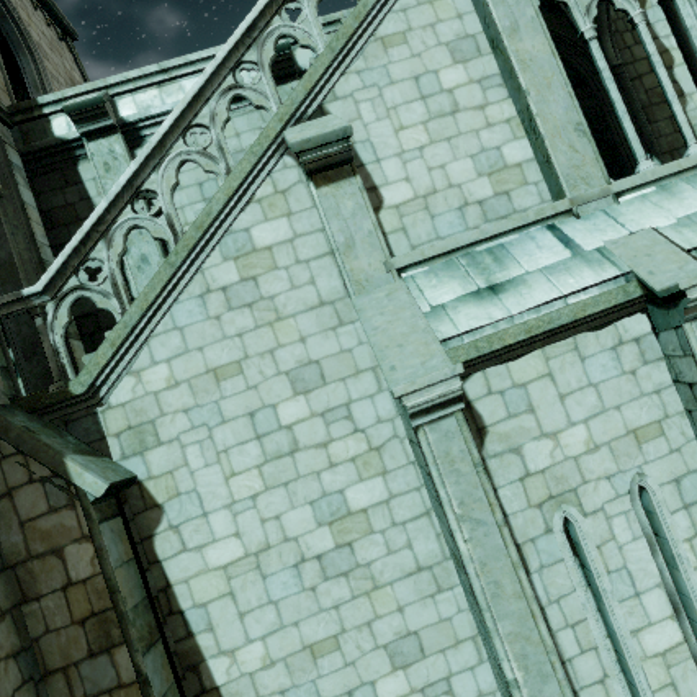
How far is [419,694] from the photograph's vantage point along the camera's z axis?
638 centimetres

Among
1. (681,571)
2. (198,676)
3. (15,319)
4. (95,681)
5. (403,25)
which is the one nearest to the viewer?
(681,571)

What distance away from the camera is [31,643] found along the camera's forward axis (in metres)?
5.96

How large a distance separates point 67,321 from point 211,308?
174 centimetres

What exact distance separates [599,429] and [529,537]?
1.46 metres

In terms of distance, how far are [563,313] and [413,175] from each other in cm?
292

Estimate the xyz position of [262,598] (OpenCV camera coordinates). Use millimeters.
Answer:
(-1024, 3096, 6601)

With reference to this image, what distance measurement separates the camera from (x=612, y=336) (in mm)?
5816

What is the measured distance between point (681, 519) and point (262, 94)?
24.6ft

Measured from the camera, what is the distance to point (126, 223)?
7.16m

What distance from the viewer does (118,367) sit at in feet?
22.9

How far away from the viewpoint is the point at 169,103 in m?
9.87

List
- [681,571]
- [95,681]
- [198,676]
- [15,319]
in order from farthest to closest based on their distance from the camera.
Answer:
[15,319], [198,676], [95,681], [681,571]

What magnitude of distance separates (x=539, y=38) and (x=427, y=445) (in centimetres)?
577

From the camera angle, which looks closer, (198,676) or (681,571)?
(681,571)

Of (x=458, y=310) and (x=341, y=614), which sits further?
(x=341, y=614)

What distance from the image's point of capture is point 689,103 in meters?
9.89

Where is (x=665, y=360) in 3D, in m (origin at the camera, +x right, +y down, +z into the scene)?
(3.74, 0.15, 5.76)

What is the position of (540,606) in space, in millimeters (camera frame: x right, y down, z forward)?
(2125, 2836, 5492)

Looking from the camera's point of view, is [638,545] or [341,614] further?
[341,614]

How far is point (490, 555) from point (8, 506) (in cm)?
520

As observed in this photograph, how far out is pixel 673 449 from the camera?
564 cm

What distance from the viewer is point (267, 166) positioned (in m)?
7.23
